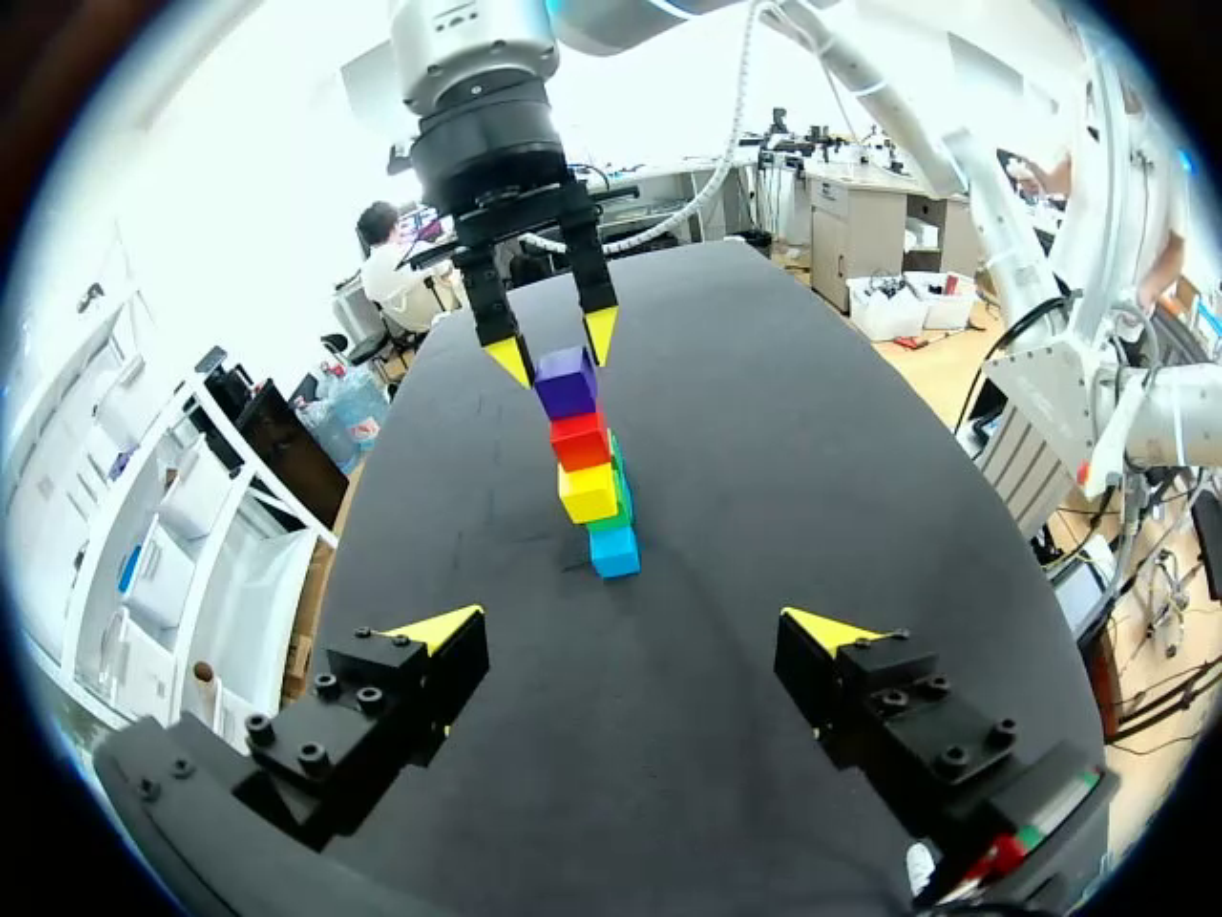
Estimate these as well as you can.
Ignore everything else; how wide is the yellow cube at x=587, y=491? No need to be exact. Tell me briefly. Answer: Width-wise, the yellow cube at x=587, y=491 comes in at 3 centimetres.
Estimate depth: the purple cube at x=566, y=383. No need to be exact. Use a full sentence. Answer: Measured from the camera, the purple cube at x=566, y=383 is 23 centimetres away.
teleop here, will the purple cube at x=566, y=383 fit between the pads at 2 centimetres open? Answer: nope
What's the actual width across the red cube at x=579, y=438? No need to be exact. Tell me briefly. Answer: The width of the red cube at x=579, y=438 is 3 centimetres.
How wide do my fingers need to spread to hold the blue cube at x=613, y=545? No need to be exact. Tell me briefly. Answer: Edge to edge, the blue cube at x=613, y=545 spans 3 centimetres.
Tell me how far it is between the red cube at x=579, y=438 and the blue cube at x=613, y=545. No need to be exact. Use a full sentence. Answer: The segment joining the red cube at x=579, y=438 and the blue cube at x=613, y=545 has a length of 9 centimetres.
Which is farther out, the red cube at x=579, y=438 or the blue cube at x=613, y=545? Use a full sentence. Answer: Comparing the blue cube at x=613, y=545 and the red cube at x=579, y=438, the more distant object is the blue cube.
